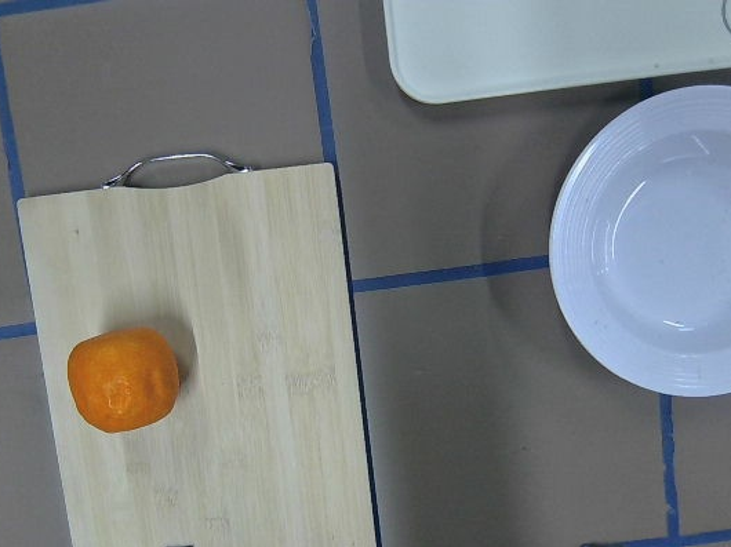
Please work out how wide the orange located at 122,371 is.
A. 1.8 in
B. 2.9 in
B. 2.9 in

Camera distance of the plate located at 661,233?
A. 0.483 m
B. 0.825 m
A. 0.483 m

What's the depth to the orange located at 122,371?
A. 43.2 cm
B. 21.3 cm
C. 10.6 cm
A. 43.2 cm

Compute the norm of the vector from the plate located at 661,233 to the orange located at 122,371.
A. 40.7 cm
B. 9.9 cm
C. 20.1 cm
A. 40.7 cm

